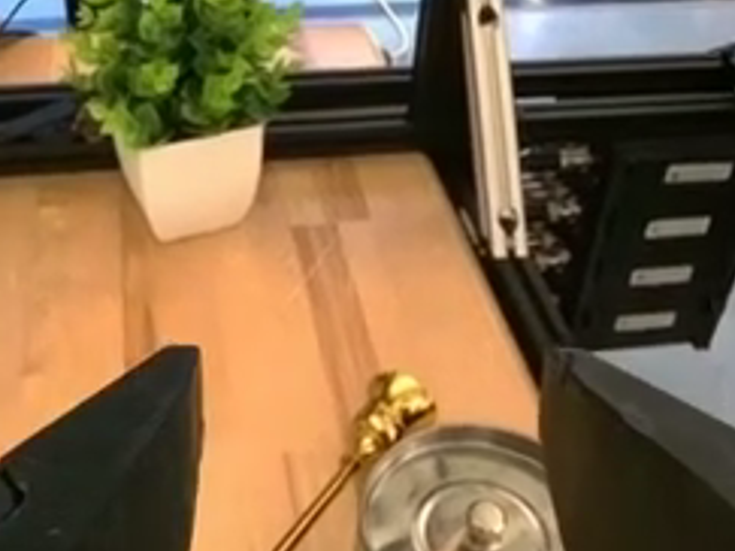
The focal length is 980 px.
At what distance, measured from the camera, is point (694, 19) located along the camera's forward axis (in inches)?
110.41

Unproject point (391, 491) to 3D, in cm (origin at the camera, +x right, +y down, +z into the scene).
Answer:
(0.6, 6.7, 31.0)

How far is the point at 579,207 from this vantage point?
67.6 cm

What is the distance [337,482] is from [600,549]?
312 mm

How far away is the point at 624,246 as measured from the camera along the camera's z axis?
68.9 cm

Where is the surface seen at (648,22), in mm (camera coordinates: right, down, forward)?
(775, -707, 2767)

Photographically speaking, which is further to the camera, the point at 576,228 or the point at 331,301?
the point at 576,228

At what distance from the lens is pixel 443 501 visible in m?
0.310

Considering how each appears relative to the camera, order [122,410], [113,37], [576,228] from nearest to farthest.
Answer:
[122,410]
[113,37]
[576,228]

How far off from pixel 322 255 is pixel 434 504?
0.796 feet

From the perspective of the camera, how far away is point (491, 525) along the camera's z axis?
0.994ft

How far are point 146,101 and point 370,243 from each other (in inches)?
5.93

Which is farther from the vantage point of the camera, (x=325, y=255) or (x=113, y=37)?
(x=325, y=255)

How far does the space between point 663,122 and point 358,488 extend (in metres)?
0.347

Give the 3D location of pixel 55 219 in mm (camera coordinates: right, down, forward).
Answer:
(-175, -31, 534)

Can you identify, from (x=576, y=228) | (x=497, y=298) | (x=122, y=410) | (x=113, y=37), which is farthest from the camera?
(x=576, y=228)

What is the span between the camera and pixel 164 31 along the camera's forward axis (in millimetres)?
449

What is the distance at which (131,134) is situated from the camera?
18.15 inches

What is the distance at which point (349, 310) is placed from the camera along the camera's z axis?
50.1 centimetres

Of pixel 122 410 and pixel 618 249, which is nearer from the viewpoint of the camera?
pixel 122 410

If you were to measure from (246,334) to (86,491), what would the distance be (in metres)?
0.414

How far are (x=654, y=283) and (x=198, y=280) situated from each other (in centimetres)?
35.6

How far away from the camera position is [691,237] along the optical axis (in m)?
0.693
